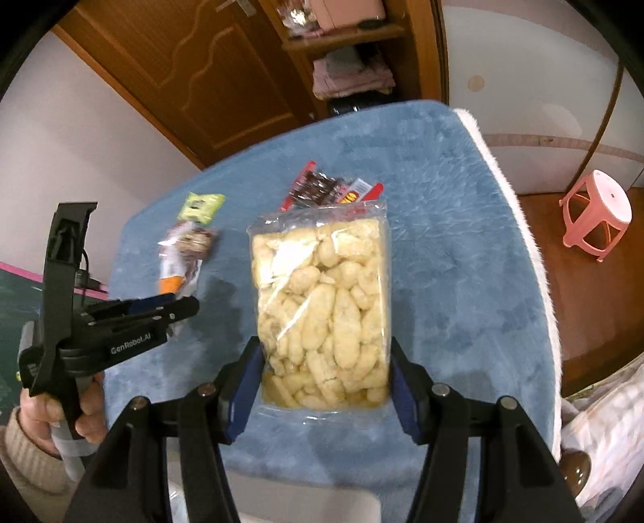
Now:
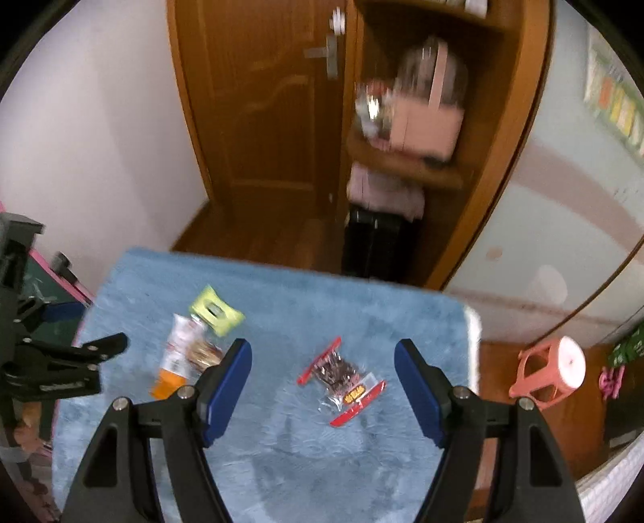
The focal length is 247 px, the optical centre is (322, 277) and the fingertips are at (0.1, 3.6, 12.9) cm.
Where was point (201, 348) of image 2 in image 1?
[187, 234]
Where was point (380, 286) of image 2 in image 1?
[347, 115]
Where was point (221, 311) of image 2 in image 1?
[203, 201]
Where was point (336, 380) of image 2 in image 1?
[319, 195]
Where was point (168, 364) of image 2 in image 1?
[166, 271]
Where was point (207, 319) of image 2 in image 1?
[192, 214]
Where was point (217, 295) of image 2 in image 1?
[198, 194]
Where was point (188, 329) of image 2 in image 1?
[176, 231]
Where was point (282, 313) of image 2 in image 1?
[257, 174]
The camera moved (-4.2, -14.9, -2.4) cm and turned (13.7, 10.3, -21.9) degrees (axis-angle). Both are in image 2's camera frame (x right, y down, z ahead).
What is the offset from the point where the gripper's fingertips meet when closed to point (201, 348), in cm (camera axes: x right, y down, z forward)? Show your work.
Match in image 1: (187, 234)
Lens distortion: too large to triangulate
Depth by eye: about 28.4 cm
Right of the camera: about -15.8 cm
Down from the camera: about 9.2 cm
Offset = (right, down, depth) - fingertips = (-15.8, 9.2, 28.4) - (0.1, 3.6, 12.9) = (-15.9, 5.6, 15.5) cm
Between the fingers? no
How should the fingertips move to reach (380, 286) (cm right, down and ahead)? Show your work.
Match in image 1: (347, 115)
Lens distortion: too large to triangulate
Depth by eye: about 36.5 cm
Right of the camera: about 8.8 cm
Down from the camera: about 1.4 cm
Offset = (right, down, depth) - fingertips = (8.8, 1.4, 36.5) - (0.1, 3.6, 12.9) = (8.7, -2.2, 23.6) cm
Between the fingers? no
